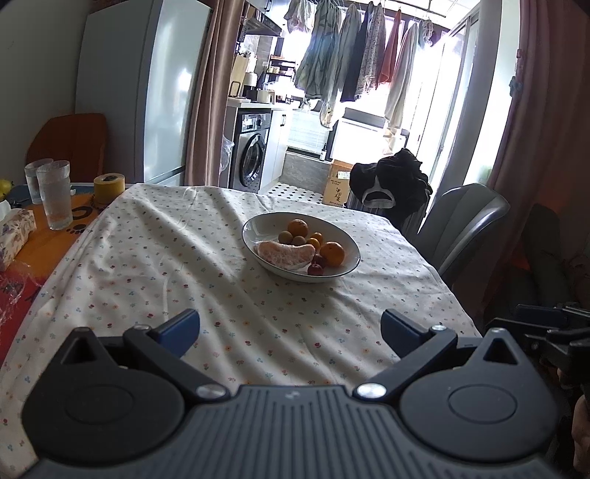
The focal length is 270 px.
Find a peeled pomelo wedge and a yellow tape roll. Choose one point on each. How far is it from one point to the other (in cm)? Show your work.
Peeled pomelo wedge: pixel (285, 254), depth: about 42.9 cm
Yellow tape roll: pixel (108, 188), depth: about 50.6 cm
Offset across the image: about 42.6 cm
Depth offset = 50.6 - 42.9 = 7.7 cm
Straight-line distance = sqrt(offset across the image^2 + depth offset^2) = sqrt(42.6^2 + 7.7^2) = 43.3 cm
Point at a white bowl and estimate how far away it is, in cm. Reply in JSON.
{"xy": [254, 231], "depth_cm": 48.2}
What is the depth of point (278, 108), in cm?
221.6
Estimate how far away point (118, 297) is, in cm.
31.0
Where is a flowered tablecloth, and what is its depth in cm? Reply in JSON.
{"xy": [166, 265], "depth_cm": 38.8}
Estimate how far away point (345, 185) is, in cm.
257.7
